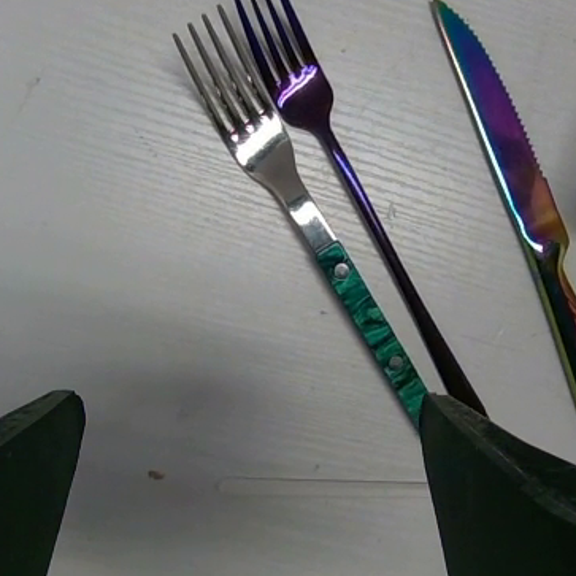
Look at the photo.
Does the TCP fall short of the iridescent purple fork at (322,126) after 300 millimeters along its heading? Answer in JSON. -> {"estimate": false}
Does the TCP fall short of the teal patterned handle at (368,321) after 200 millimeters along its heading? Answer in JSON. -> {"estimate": false}
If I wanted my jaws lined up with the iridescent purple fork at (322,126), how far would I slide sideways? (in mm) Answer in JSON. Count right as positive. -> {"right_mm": 26}
